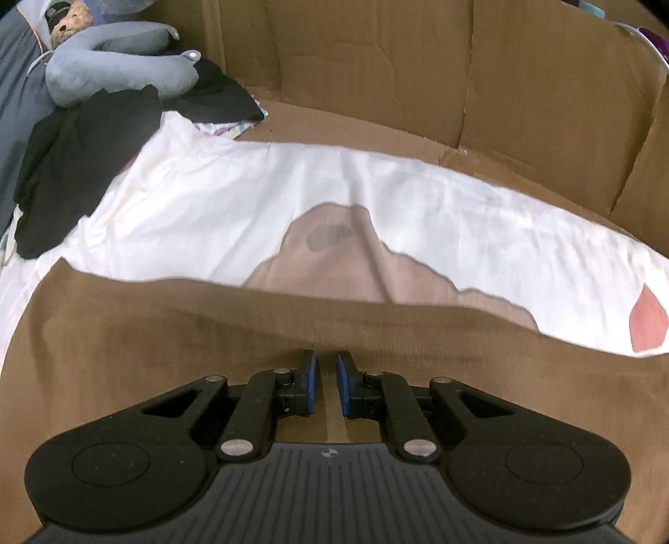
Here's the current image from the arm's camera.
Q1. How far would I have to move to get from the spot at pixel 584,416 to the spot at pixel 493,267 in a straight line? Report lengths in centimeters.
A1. 12.8 centimeters

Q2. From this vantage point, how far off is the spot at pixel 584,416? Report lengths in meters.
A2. 0.123 meters

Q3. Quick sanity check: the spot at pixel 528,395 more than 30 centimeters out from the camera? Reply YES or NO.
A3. NO

